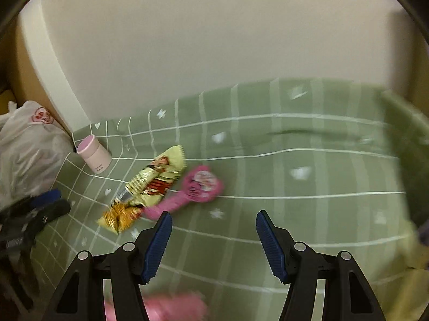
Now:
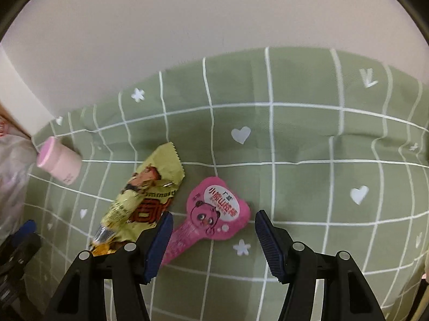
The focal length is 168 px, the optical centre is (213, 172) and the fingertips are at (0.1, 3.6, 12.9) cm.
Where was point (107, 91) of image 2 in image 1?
[140, 108]
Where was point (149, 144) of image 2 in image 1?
[164, 147]
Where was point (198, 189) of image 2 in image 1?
[192, 173]
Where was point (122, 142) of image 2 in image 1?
[146, 144]
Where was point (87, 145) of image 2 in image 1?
[118, 147]
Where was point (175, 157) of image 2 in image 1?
[181, 154]
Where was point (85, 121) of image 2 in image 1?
[120, 128]
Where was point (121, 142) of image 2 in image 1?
[145, 145]
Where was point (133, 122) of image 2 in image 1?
[156, 131]
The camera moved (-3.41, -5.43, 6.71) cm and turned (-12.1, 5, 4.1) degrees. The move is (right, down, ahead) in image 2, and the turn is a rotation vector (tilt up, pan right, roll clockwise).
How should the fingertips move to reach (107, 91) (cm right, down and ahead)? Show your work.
Match in image 1: (140, 108)
Lens distortion: too large to triangulate
Depth: about 13.9 cm
Right of the camera: about -11.5 cm
Down from the camera: about -8.8 cm
From the fingertips = (right, down, depth) - fingertips = (-11.5, -8.8, 13.9) - (0.1, 3.6, 12.9) = (-11.6, -12.4, 1.0) cm
Between the fingers? no
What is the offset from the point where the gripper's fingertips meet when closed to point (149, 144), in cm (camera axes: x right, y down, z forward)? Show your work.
Match in image 1: (164, 147)
Lens distortion: small
Without the rotation = (164, 147) rotated by (12.1, -5, -4.1) degrees = (141, 112)
Parallax in y = 112 - 144 = -32 px
Pixels from centre = 112 - 172 = -60 px
Depth = (focal length * move down - pixels from centre * move ahead) / parallax = (168 * (-5.43) - (-60) * 6.71) / (-32) = (-912.24 - (-402.6)) / (-32) = -509.64 / (-32) = 15.9 cm
Right of the camera: about -6.5 cm
Down from the camera: about -2.8 cm
From the fingertips = (right, down, depth) - fingertips = (-6.5, -2.8, 15.9) - (0.1, 3.6, 12.9) = (-6.6, -6.4, 3.0) cm
Between the fingers? no
